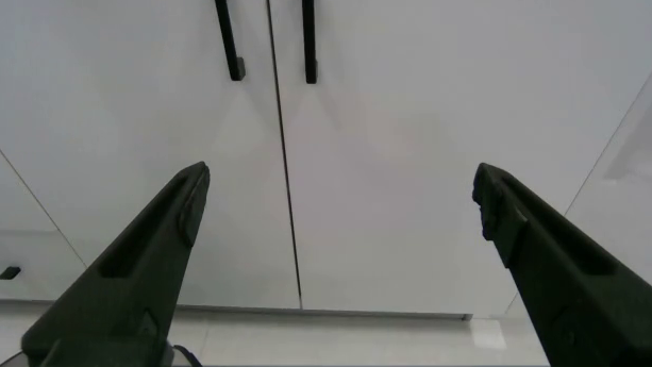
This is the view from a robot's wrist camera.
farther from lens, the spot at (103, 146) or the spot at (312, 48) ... spot at (103, 146)
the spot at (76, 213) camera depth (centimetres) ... 54.2
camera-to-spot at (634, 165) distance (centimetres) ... 44.2
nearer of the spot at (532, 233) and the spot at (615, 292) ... spot at (615, 292)
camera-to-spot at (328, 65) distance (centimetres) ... 37.0
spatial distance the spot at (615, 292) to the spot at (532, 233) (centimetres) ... 2.3
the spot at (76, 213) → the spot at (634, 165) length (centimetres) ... 79.6
